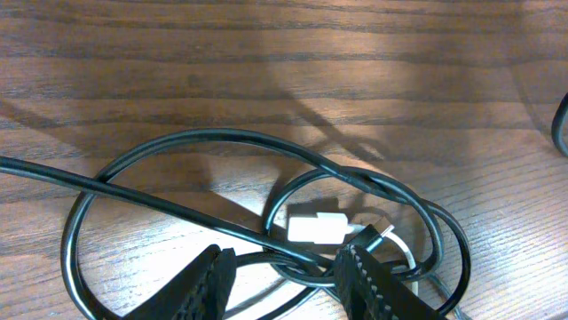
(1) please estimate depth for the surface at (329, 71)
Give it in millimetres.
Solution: Roughly 124 millimetres.
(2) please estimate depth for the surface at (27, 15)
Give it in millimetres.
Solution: Roughly 89 millimetres.
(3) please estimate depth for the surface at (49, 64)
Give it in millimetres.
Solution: Roughly 93 millimetres.
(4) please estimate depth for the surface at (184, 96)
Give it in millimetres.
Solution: Roughly 107 millimetres.
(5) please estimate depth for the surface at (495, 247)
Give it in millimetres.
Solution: Roughly 181 millimetres.
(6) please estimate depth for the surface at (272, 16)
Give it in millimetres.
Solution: Roughly 112 millimetres.
